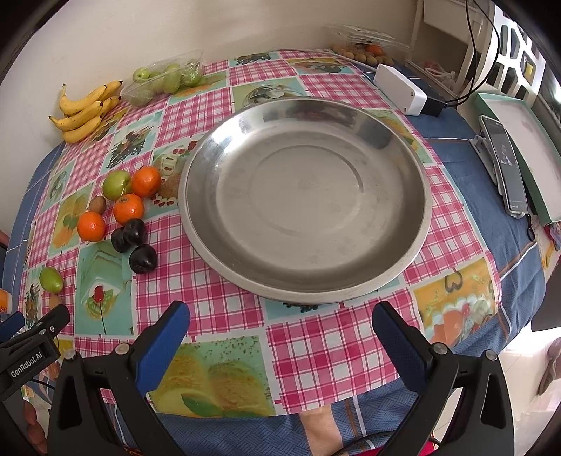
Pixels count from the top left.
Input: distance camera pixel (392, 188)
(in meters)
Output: About 0.193 meters.
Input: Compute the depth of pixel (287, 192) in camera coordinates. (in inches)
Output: About 8.0 inches.
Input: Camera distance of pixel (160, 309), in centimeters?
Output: About 16.6 centimeters.
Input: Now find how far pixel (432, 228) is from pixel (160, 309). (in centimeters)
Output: About 27.3 centimeters.
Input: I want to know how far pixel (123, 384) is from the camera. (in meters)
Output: About 0.044 meters.
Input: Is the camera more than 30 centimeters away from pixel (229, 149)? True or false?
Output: False.
